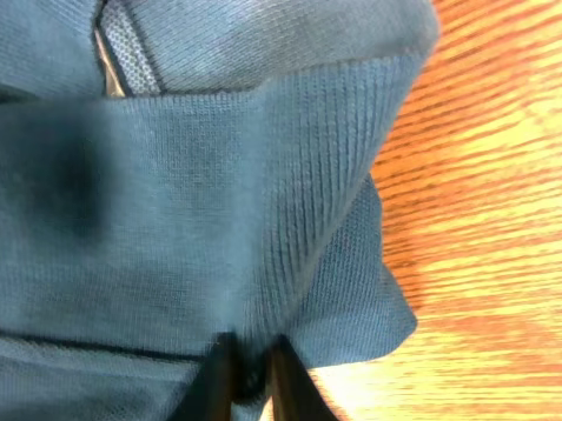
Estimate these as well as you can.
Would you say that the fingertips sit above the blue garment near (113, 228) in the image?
no
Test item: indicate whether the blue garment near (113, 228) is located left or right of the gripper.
left
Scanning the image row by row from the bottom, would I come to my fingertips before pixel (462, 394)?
no
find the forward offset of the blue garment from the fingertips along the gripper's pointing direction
49 mm
